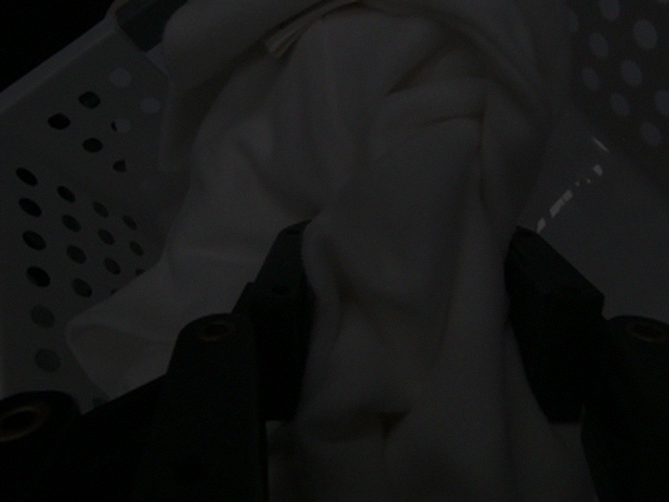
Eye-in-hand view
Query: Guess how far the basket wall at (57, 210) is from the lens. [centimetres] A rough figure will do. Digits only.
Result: 18
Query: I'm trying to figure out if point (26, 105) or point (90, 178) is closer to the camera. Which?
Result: point (26, 105)
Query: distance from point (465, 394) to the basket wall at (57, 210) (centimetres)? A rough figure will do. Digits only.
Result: 17
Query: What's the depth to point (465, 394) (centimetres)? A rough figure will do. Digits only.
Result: 7
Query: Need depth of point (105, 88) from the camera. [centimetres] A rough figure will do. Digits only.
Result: 18
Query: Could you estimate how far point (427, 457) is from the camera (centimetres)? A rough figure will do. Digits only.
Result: 7
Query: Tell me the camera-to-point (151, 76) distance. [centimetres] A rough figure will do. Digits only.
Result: 18
